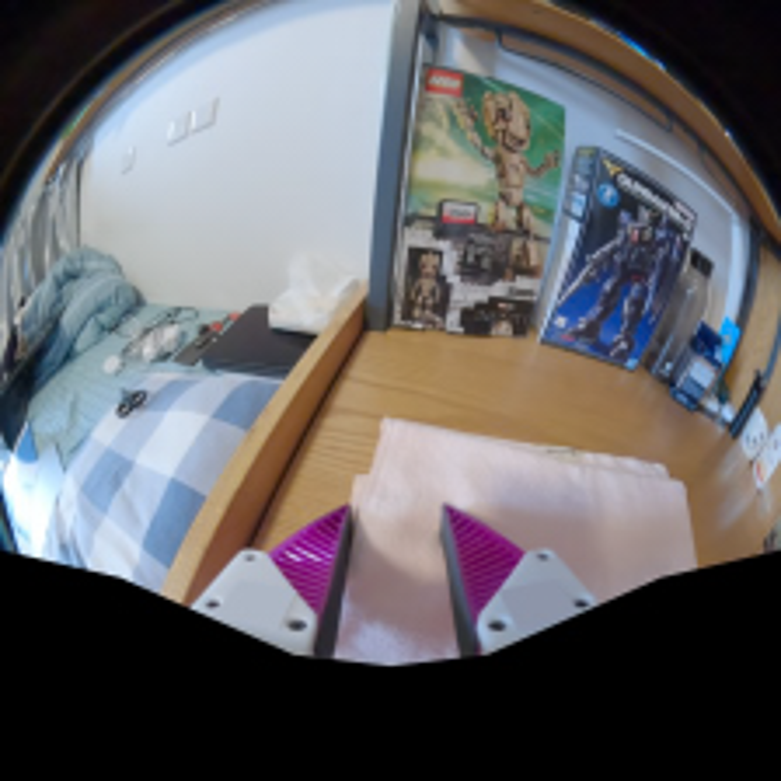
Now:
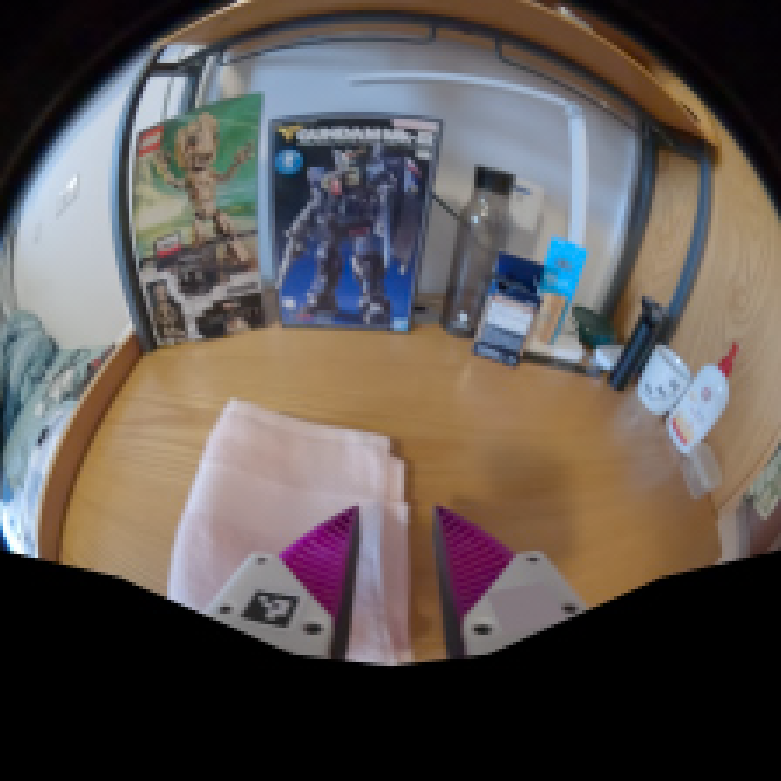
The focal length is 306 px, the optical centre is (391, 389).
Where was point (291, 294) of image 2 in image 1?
[566, 313]
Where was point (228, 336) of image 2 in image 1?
[487, 337]
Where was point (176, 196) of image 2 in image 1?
[481, 164]
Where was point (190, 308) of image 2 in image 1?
[460, 294]
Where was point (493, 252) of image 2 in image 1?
[695, 319]
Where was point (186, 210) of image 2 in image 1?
[491, 186]
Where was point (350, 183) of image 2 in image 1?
[644, 237]
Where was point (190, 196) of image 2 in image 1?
[497, 173]
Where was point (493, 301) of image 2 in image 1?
[697, 360]
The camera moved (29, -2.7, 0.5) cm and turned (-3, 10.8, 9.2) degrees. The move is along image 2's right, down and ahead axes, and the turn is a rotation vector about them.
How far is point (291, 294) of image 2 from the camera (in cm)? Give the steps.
In image 1: (566, 313)
Lens distortion: too large to triangulate
Depth by eye ~ 39.2 cm
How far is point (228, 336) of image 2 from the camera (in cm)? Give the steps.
In image 1: (487, 337)
Lens distortion: too large to triangulate
Depth by eye ~ 41.0 cm
